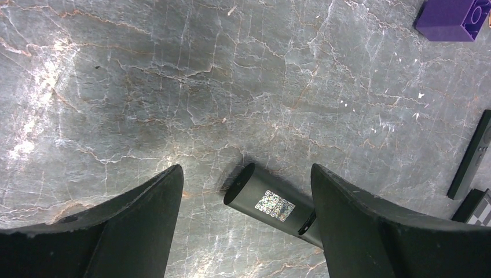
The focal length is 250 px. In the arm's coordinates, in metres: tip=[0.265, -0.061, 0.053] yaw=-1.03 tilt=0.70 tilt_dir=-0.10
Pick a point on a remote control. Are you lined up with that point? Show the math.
Remote control: pixel (477, 150)
Spot straight below the gripper: (219, 146)
Error right in the picture ≈ 0.414 m
Error up in the picture ≈ -0.076 m
Picture right, in the arm's axes = (cos(yaw), sin(yaw)) = (cos(-1.03), sin(-1.03)) = (0.515, -0.857)
Picture up, in the arm's axes = (-sin(yaw), cos(yaw)) = (0.857, 0.515)
Move = error right × picture right + error up × picture up = 0.414 × (0.515, -0.857) + (-0.076) × (0.857, 0.515) = (0.148, -0.394) m
New position = tip + move = (0.265, -0.061) + (0.148, -0.394) = (0.413, -0.455) m
Length of the move = √(0.148² + (-0.394)²) = 0.421 m
Lined up (within 0.02 m)? 0.421 ≥ 0.02, so no
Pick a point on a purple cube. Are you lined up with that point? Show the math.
Purple cube: pixel (450, 20)
Spot straight below the gripper: (219, 146)
Error right in the picture ≈ 0.199 m
Error up in the picture ≈ 0.093 m
Picture right, in the arm's axes = (cos(yaw), sin(yaw)) = (cos(-1.03), sin(-1.03)) = (0.515, -0.857)
Picture up, in the arm's axes = (-sin(yaw), cos(yaw)) = (0.857, 0.515)
Move = error right × picture right + error up × picture up = 0.199 × (0.515, -0.857) + 0.093 × (0.857, 0.515) = (0.182, -0.123) m
New position = tip + move = (0.265, -0.061) + (0.182, -0.123) = (0.447, -0.184) m
Length of the move = √(0.182² + (-0.123)²) = 0.220 m
Lined up (within 0.02 m)? 0.220 ≥ 0.02, so no
